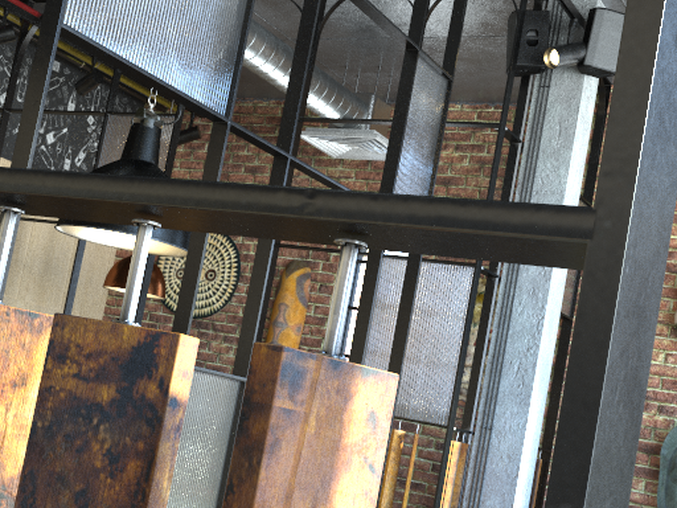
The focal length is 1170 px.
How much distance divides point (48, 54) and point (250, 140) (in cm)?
91

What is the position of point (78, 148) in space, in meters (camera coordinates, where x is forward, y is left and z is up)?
(7.48, 1.69, 0.69)

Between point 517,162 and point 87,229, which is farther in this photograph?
point 517,162

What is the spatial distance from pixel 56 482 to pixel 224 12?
2.76 metres

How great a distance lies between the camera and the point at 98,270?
7.76m

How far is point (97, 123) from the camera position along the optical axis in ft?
25.0

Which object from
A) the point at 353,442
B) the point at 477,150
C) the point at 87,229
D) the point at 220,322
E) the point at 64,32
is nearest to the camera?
the point at 353,442

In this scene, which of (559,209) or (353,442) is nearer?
(559,209)

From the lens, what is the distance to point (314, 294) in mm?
7174

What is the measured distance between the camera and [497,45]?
5.95m

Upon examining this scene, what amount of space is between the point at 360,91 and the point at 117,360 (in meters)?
6.75

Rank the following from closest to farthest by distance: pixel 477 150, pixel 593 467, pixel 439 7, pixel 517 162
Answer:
pixel 593 467 → pixel 517 162 → pixel 439 7 → pixel 477 150

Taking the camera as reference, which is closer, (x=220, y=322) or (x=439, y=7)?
(x=439, y=7)

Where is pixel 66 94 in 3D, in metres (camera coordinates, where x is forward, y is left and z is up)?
(7.33, 1.74, 1.03)

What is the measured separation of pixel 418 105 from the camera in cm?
423

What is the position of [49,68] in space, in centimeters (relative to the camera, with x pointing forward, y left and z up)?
(247, 62, 40)

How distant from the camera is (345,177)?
7.24 m

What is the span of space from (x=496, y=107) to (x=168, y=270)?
2.33 meters

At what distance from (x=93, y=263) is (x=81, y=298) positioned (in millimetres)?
250

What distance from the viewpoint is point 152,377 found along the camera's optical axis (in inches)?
16.8

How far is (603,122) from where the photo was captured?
6234 mm

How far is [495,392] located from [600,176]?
4703 mm

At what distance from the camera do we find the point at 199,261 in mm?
3072
